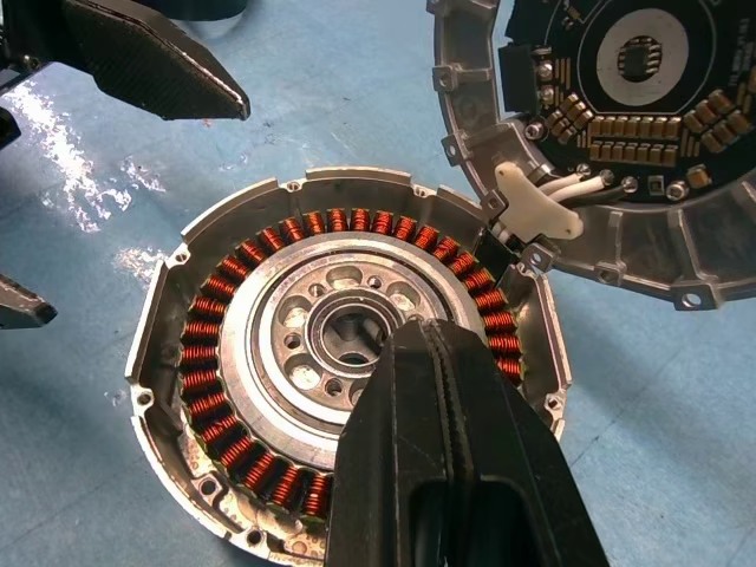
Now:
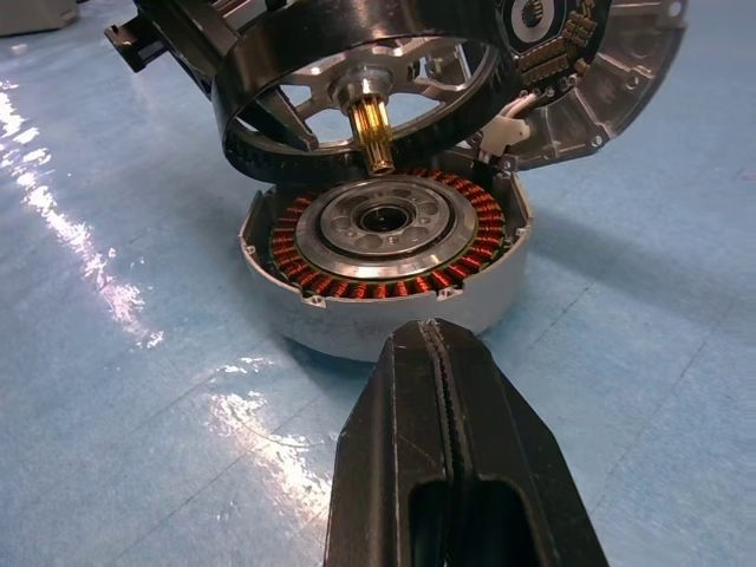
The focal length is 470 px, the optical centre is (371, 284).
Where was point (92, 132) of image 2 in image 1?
out of view
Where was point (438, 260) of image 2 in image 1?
hidden
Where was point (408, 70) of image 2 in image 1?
moved
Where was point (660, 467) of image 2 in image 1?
out of view
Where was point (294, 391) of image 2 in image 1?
[188, 545]
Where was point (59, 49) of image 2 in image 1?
out of view
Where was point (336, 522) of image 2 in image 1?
on the gripper
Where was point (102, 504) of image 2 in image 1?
out of view
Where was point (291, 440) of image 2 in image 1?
out of view
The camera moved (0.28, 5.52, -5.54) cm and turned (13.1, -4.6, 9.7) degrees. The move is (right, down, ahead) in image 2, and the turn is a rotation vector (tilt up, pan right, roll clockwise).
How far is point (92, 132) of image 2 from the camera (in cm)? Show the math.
In image 1: out of view, so can't triangulate
Estimated depth ≈ 32.9 cm
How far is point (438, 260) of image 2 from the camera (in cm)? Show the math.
In image 1: hidden, so can't triangulate
Estimated depth ≈ 13.7 cm
